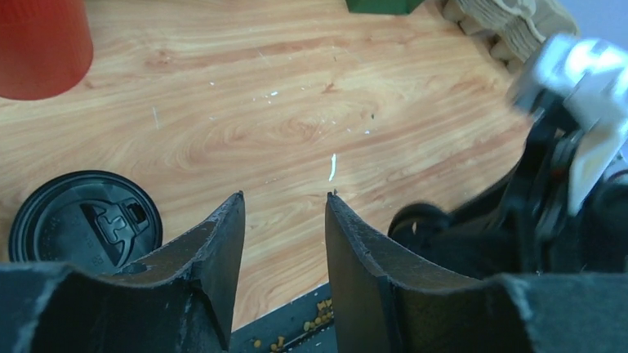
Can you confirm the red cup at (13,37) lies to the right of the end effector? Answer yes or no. No.
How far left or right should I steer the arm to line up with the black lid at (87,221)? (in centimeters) 13.8 centimeters left.
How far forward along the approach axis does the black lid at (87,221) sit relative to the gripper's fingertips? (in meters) 0.040 meters.
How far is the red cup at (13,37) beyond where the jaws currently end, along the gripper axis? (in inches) 5.0 inches.
